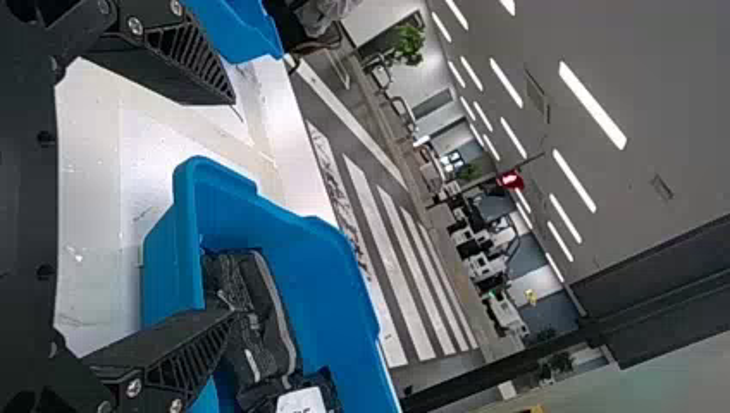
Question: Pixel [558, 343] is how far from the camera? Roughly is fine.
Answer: 138 cm

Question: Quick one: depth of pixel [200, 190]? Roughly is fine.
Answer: 27 cm

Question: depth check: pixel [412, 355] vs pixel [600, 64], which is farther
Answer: pixel [600, 64]

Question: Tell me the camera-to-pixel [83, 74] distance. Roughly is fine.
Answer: 30 cm

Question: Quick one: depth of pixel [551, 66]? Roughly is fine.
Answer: 482 cm

